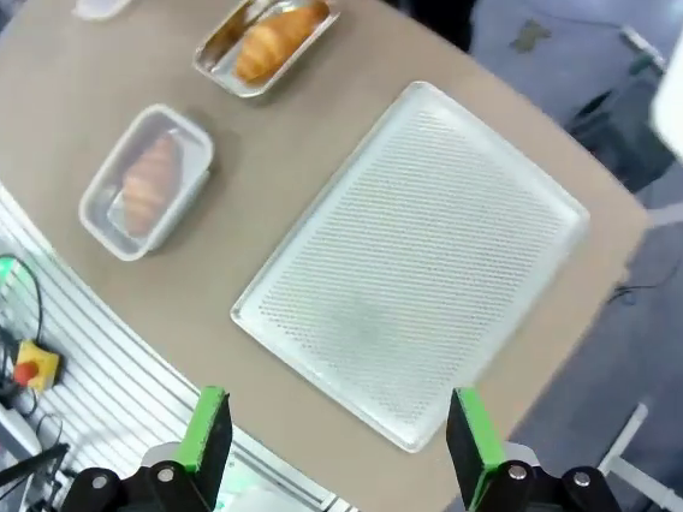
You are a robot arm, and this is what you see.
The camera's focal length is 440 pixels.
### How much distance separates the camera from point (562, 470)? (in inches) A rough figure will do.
Estimated at 54 inches.

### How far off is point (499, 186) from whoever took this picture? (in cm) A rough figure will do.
I'd say 56 centimetres.

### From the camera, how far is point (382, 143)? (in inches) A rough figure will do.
It's about 22 inches away.

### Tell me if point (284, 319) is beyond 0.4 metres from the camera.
yes

